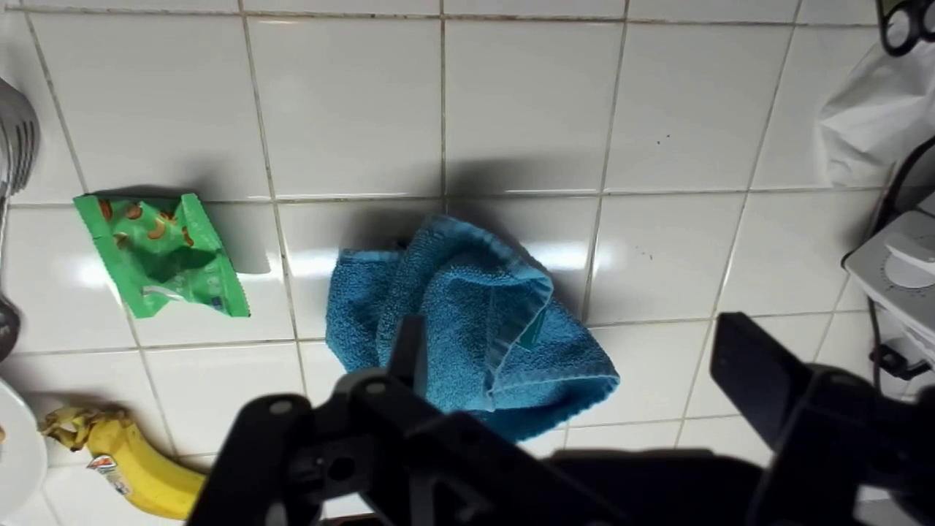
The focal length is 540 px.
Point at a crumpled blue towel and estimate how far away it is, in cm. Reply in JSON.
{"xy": [467, 315], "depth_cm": 32.0}
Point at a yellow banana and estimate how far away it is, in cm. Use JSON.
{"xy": [138, 470], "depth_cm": 41.1}
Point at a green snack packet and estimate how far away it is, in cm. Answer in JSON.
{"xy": [165, 256], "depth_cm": 34.1}
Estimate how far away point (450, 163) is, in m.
0.354
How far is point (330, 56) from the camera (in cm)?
31.5
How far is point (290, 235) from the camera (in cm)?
36.5
